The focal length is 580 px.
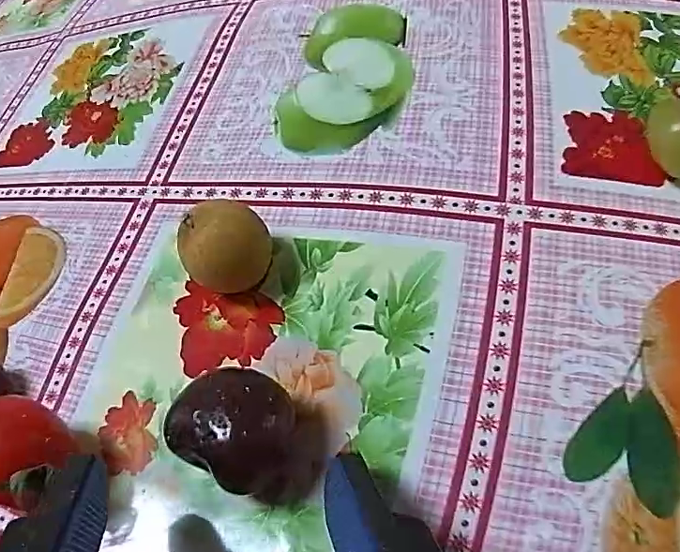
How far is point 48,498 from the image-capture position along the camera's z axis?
8.7 cm

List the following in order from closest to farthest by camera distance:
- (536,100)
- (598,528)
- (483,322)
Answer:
(598,528)
(483,322)
(536,100)

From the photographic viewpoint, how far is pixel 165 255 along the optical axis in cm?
17.7

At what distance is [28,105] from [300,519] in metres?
0.247

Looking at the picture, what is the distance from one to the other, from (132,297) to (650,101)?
18.3 centimetres

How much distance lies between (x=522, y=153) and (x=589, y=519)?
0.345 ft

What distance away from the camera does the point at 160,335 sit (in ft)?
0.522

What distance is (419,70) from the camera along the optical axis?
0.646 feet

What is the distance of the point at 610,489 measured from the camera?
0.367ft

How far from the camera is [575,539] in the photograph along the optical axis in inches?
4.24

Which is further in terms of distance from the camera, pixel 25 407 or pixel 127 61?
pixel 127 61

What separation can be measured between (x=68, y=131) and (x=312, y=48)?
0.114 m

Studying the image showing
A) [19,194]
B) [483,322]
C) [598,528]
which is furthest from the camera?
[19,194]

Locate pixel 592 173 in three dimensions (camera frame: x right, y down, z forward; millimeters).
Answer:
(76, -30, 159)

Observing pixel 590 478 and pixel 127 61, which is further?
pixel 127 61

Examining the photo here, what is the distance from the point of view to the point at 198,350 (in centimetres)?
15.4

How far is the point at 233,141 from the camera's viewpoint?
0.654ft

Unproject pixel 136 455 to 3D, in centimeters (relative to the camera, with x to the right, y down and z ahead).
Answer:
(-5.2, 4.7, 13.9)

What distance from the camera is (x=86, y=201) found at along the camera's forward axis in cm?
20.1

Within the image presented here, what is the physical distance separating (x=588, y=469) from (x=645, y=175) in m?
0.089

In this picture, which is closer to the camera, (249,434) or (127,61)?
(249,434)

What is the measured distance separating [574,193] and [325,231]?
2.91 inches

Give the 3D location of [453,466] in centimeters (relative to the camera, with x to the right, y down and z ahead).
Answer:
(2.7, 4.1, 12.3)
